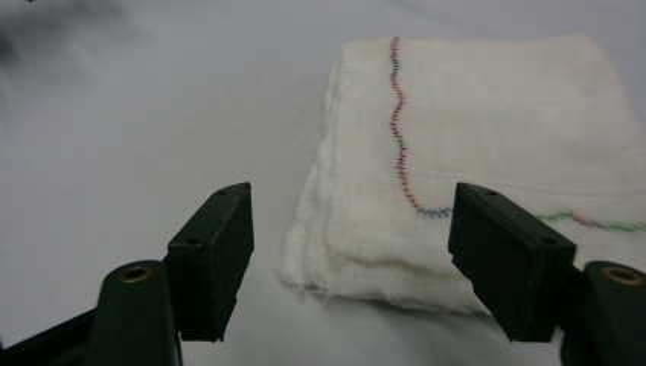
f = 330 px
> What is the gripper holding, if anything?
The gripper isn't holding anything; its jaws are open.
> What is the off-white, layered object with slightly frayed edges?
A folded cloth
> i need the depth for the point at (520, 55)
17.2 cm from the camera.
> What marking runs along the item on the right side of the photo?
Multicolored zigzag stitching
